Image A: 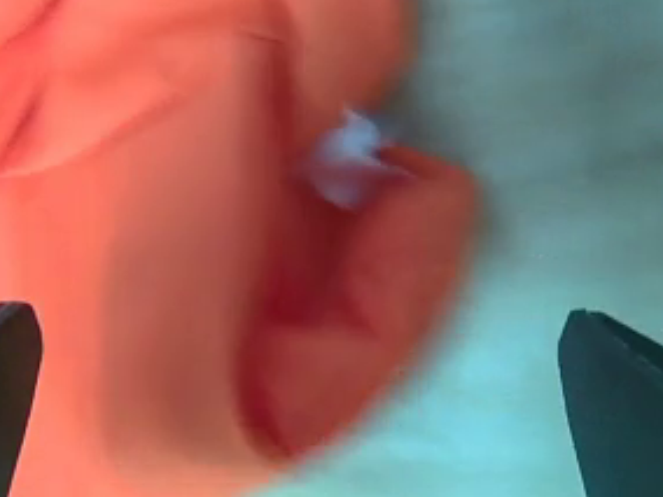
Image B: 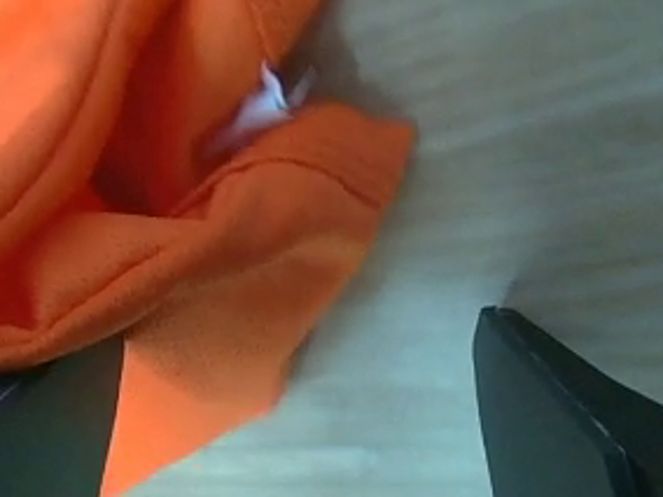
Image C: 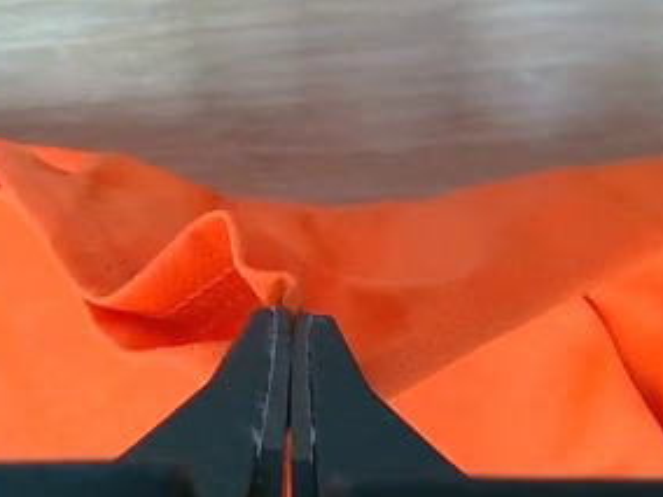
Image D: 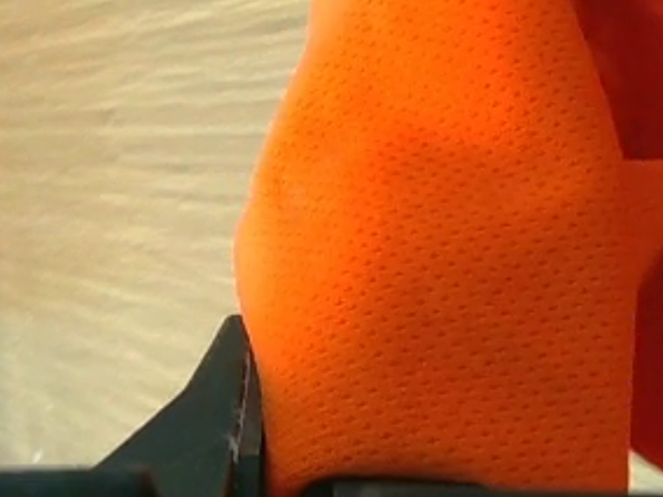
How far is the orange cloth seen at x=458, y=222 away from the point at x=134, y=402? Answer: About 545mm.
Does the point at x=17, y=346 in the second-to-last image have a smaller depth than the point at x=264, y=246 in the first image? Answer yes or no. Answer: No.
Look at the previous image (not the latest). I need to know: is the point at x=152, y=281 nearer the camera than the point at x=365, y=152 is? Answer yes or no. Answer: Yes.
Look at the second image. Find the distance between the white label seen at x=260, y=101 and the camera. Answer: About 153mm.
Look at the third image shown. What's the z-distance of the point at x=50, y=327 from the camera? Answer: About 359mm.
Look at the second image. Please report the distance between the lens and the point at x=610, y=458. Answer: About 88mm.
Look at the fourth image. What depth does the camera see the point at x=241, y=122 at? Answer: About 481mm.
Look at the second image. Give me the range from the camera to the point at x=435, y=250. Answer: About 157mm.
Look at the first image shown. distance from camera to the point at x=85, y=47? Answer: About 211mm.
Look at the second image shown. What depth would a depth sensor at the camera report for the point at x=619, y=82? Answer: About 132mm.
